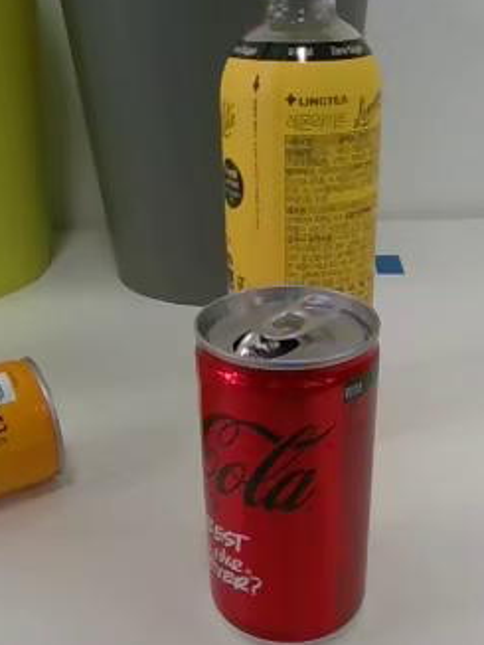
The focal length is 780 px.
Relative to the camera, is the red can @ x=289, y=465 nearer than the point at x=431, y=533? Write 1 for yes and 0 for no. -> 1
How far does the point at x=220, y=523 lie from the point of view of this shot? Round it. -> 9 in.
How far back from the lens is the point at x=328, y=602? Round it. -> 9 in.
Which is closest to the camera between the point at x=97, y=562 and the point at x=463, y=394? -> The point at x=97, y=562.
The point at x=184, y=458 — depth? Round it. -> 13 in.
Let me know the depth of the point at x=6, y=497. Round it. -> 13 in.
